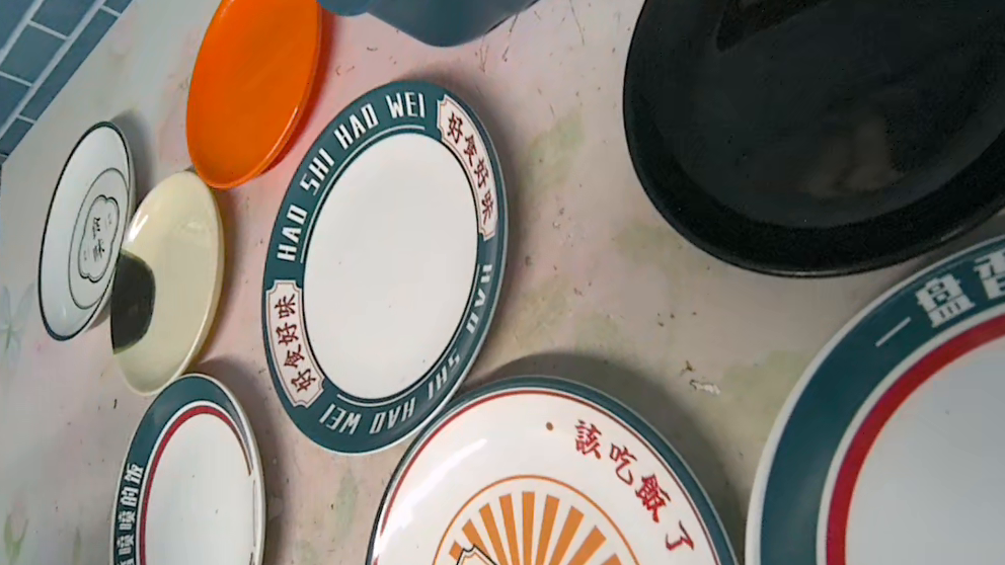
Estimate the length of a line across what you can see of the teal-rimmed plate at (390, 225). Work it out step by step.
True size ≈ 18.1 cm
Edges: (339, 451), (428, 83)
Size in the image = √((428 − 339)² + (451 − 83)²) = 379 px
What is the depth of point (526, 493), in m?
0.287
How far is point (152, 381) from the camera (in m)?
0.492
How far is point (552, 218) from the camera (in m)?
0.306
